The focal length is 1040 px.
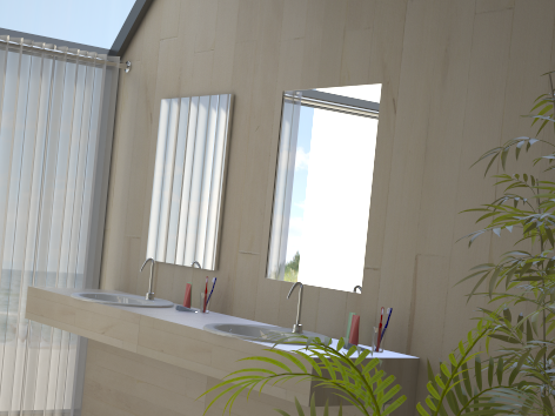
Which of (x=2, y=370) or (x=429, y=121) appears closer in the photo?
(x=429, y=121)

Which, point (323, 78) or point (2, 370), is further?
point (2, 370)

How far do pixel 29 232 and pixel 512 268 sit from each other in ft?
11.9

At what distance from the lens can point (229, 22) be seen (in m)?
5.20

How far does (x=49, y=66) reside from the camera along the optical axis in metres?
5.67

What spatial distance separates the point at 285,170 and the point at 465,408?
242cm

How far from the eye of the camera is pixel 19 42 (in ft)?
18.2

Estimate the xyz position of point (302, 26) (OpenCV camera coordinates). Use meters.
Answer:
(0.11, -0.82, 4.74)

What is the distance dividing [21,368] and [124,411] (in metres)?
0.66

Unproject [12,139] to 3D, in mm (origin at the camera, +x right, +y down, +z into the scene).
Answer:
(-1424, -369, 5538)

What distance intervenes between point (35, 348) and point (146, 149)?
1.26m

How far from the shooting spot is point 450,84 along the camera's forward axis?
3994 millimetres

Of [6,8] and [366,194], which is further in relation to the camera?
[6,8]

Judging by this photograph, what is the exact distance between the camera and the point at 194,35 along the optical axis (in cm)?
545

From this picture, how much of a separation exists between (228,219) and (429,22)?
1.48 m

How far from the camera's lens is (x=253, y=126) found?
4.97 metres

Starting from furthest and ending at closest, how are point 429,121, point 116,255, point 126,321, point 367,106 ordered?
point 116,255 → point 126,321 → point 367,106 → point 429,121

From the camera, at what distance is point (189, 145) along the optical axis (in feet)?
17.6

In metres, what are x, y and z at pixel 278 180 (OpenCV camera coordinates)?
(0.00, -0.13, 4.79)

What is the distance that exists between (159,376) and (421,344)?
5.53ft

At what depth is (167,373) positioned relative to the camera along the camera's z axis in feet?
16.8

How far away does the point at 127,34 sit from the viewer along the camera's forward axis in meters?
5.92

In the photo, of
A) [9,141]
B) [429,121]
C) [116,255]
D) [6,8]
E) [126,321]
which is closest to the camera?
[429,121]
